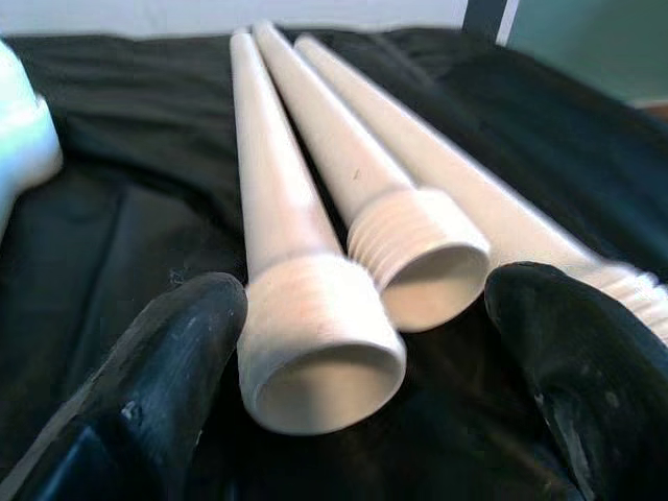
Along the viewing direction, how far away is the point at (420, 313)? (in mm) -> ~135 mm
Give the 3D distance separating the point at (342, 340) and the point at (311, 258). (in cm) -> ~3.1 cm
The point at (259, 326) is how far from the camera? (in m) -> ~0.107 m
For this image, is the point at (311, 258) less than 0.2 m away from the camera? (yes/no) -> yes
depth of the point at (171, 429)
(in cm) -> ~6.5 cm
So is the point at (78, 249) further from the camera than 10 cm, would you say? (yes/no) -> yes
